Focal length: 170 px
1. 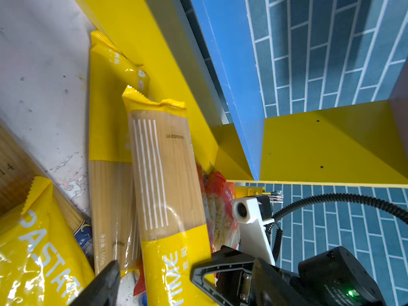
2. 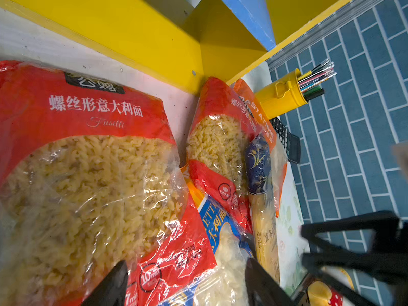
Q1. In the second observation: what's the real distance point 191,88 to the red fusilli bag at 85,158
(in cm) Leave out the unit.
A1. 23.7

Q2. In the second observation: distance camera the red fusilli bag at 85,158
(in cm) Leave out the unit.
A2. 12.2

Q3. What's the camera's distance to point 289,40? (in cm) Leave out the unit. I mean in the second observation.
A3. 26.2

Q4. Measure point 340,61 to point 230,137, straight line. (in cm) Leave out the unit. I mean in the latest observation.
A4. 61.3

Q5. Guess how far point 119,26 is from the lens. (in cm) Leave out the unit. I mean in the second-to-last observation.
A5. 24.9

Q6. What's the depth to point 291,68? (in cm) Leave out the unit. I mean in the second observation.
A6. 75.4

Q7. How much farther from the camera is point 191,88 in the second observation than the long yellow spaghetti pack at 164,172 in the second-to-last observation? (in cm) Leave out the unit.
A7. 14.2

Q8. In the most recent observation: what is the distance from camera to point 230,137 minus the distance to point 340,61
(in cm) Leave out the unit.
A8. -37.6

